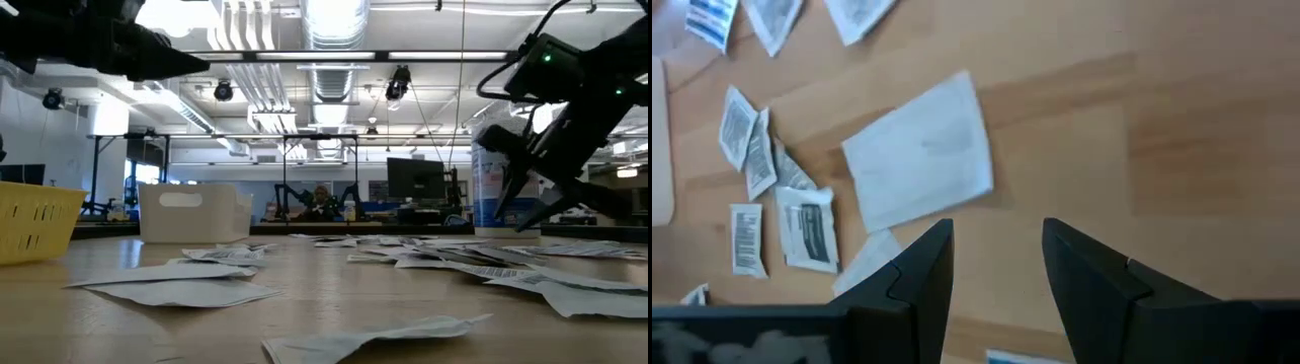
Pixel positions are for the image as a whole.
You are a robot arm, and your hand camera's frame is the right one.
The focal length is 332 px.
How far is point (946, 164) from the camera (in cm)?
14.2
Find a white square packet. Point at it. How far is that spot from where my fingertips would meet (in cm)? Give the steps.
Where the fingertips would meet: at (1006, 237), depth ≈ 10.9 cm
White square packet: at (921, 150), depth ≈ 14.9 cm
Forward = object depth − fingertip depth = 14.9 − 10.9 = 4.0 cm
Right of the fingertips ≈ -3.4 cm
Down from the fingertips ≈ -3.2 cm
Straight-line distance = √(forward² + right² + down²) = √(4.0² + (-3.4)² + (-3.2)²) = 6.1 cm
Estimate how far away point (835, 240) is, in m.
0.179
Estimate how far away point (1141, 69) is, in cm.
10.3
